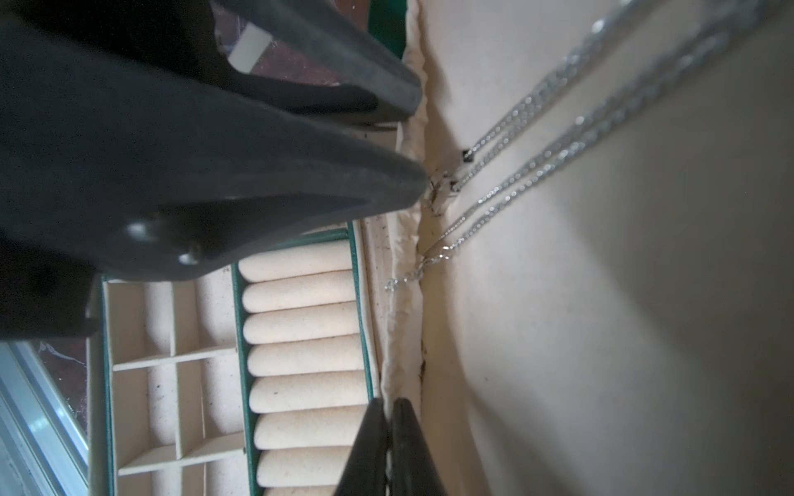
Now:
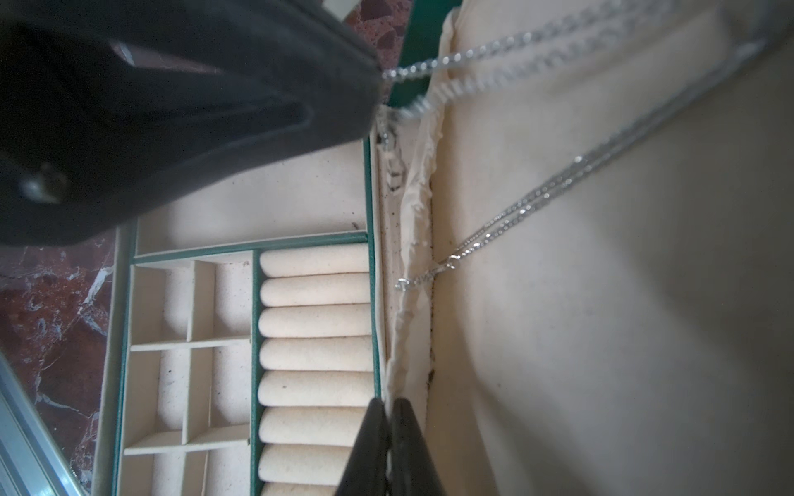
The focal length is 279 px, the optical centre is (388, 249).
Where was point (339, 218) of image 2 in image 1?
hidden
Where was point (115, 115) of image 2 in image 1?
moved
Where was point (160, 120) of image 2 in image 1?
moved
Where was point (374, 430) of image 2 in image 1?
on the gripper
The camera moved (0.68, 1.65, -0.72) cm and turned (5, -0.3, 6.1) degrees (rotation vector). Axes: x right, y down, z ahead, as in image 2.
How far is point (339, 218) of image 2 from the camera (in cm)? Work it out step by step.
Match in image 1: hidden, so can't triangulate
Depth by eye ≈ 19.9 cm
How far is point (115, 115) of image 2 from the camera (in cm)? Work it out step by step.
Match in image 1: it moved, so can't triangulate
Depth by eye ≈ 6.4 cm
